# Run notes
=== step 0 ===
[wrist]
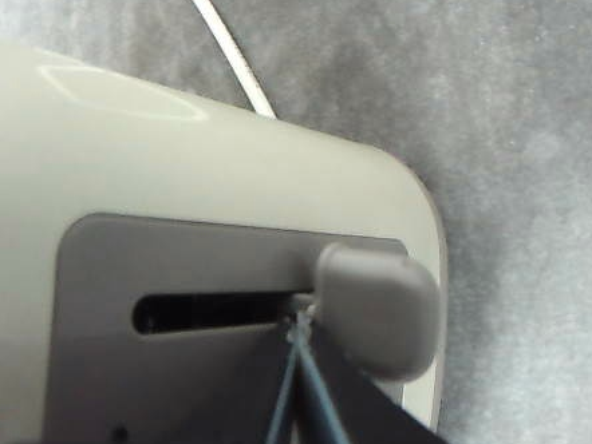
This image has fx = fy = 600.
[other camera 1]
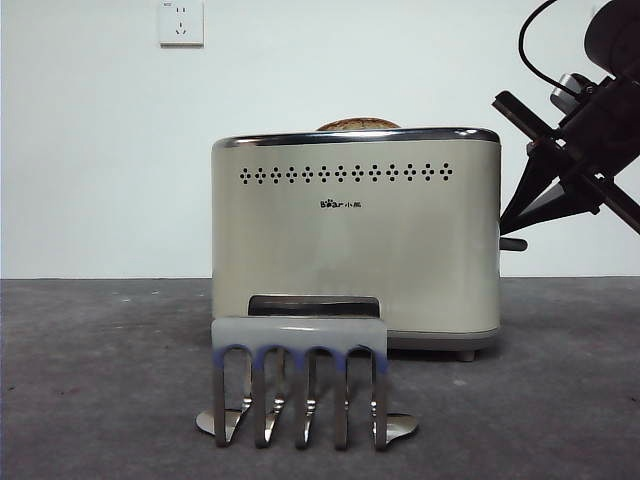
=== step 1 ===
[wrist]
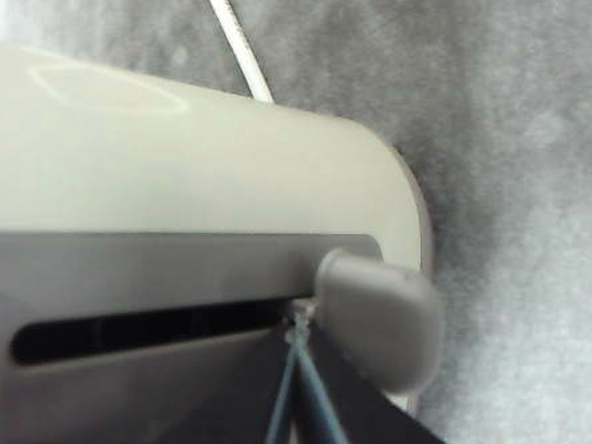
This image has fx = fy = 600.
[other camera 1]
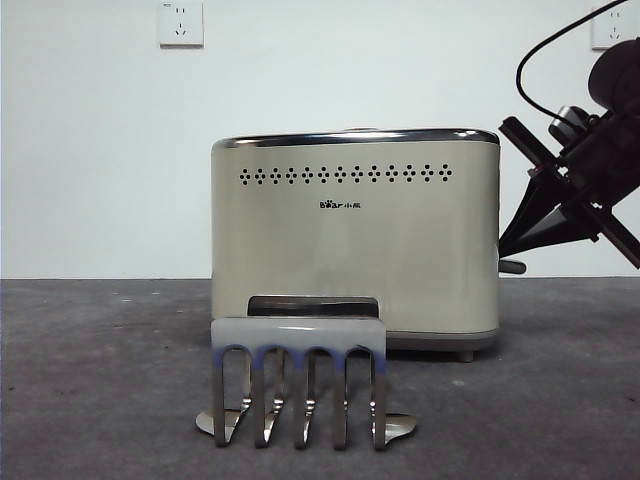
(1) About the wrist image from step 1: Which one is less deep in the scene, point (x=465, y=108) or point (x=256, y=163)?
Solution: Point (x=256, y=163) is closer to the camera.
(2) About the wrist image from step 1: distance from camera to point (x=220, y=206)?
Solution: The camera is 4.5 inches from point (x=220, y=206).
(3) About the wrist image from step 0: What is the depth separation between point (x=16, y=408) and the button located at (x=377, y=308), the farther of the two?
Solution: About 1.5 inches.
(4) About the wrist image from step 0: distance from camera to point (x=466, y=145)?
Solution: Close to 8.4 inches.
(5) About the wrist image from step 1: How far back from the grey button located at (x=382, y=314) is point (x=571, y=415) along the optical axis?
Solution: Approximately 1.6 inches.
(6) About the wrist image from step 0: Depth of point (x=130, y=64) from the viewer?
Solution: It's 13.6 inches away.
